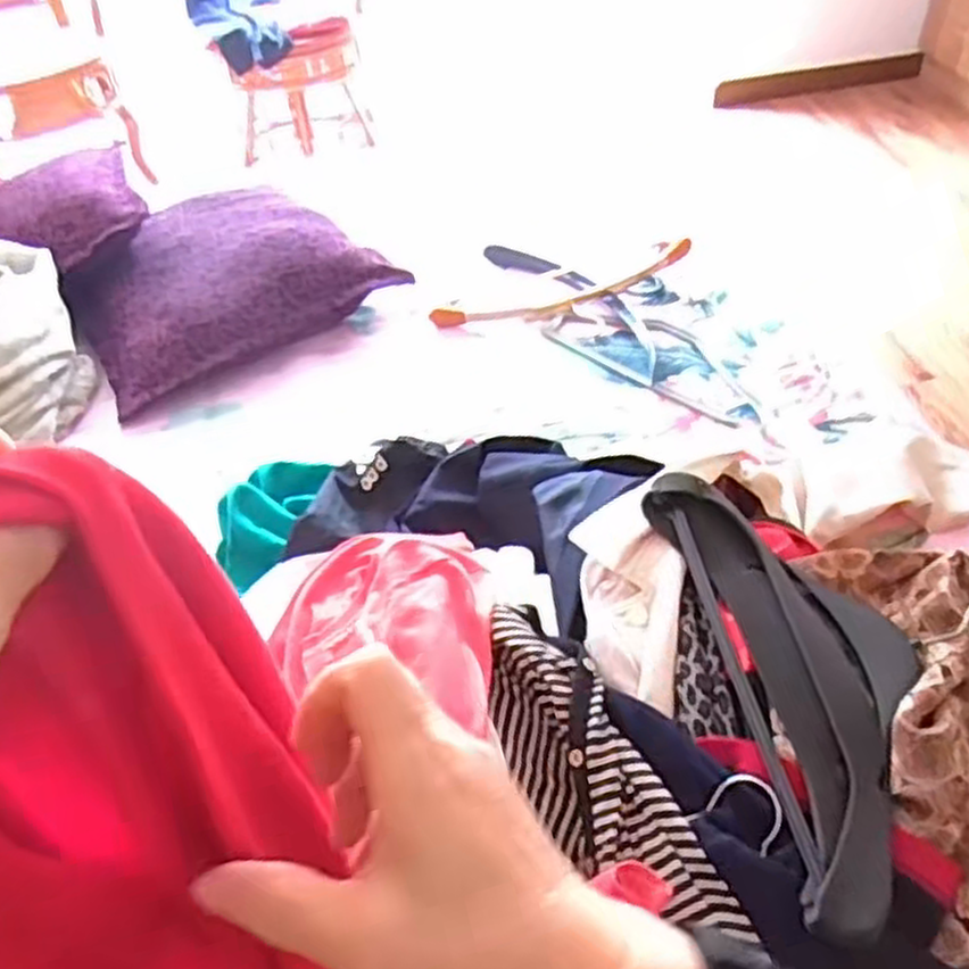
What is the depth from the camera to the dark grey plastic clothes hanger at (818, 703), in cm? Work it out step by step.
Edge pixels: (686, 473), (871, 941)
Actual size across the view ~ 39.0 cm
Size in the image = sqrt((871 - 686)**2 + (941 - 473)**2) = 503 px
Focal length ~ 900 px
Distance from the camera = focal length * actual size / size in the image = 900 * 39.0 / 503 = 69.8 cm
